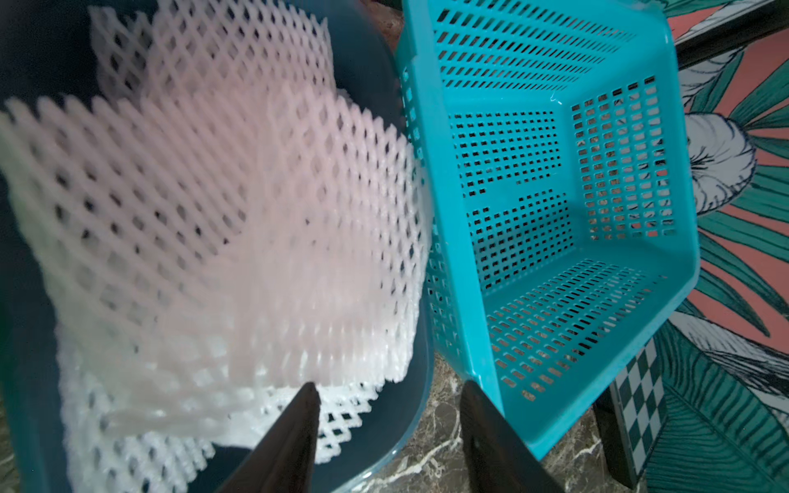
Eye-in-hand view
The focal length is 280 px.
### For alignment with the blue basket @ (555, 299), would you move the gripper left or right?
Right

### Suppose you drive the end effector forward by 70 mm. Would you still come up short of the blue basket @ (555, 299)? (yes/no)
Yes

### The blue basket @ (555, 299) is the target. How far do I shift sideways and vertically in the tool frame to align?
Right 167 mm, then down 86 mm

